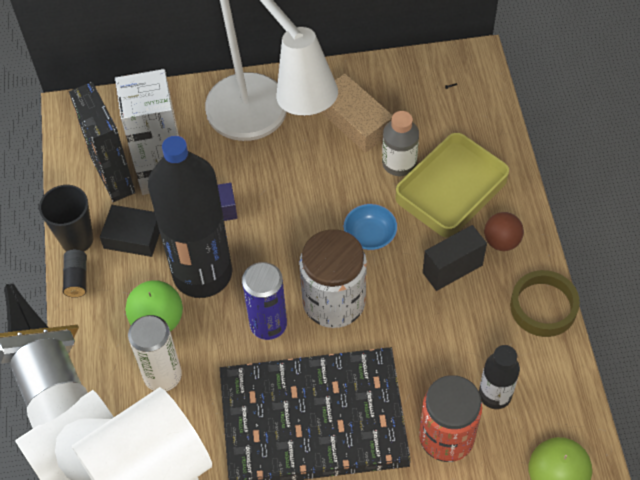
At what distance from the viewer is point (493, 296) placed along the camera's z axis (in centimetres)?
165.4

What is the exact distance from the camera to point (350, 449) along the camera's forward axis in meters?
1.509

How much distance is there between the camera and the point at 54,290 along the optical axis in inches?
65.96

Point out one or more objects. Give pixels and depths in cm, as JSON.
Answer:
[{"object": "can", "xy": [265, 300], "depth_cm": 152.2}]

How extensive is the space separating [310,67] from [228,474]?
530 mm

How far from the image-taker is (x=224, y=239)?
1.590 m

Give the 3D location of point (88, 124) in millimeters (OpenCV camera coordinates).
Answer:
(-324, -161, 1623)

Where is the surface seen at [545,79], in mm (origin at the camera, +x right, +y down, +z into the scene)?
(555, -395, 2861)

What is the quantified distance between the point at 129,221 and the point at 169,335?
0.265 m

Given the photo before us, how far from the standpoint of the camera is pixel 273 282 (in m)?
1.520

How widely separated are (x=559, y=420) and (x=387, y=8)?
0.739 metres

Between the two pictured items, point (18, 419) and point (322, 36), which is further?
point (18, 419)

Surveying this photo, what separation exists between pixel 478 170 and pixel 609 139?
43.46 inches

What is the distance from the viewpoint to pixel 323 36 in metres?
1.934

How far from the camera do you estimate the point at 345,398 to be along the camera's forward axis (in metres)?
1.546

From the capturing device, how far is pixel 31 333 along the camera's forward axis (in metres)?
1.430

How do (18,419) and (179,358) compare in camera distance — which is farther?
(18,419)

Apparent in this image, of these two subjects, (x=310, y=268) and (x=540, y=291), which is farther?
(x=540, y=291)
